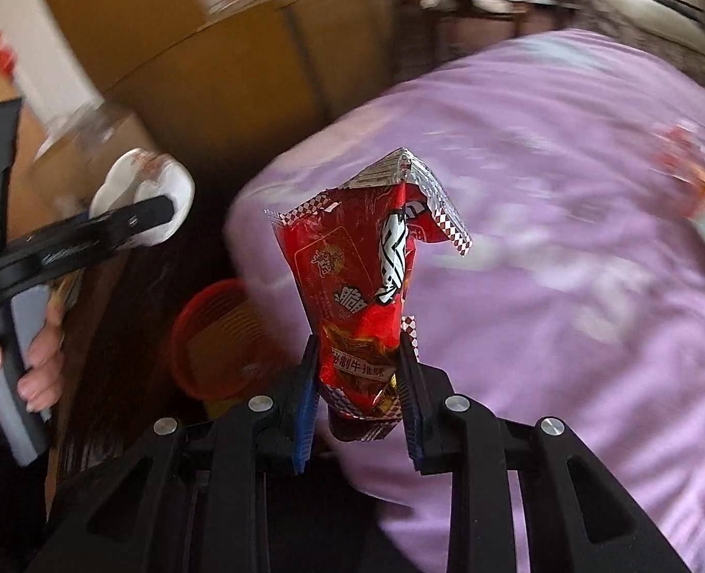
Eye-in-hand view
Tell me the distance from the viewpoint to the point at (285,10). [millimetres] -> About 334 mm.
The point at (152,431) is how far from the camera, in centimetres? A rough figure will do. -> Maybe 6 cm.
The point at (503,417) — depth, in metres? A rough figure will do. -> That's 0.16 m.
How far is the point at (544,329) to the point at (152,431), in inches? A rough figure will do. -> My estimate is 8 in.
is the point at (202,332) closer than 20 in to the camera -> No
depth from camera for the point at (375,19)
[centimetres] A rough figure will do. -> Maybe 79 cm.
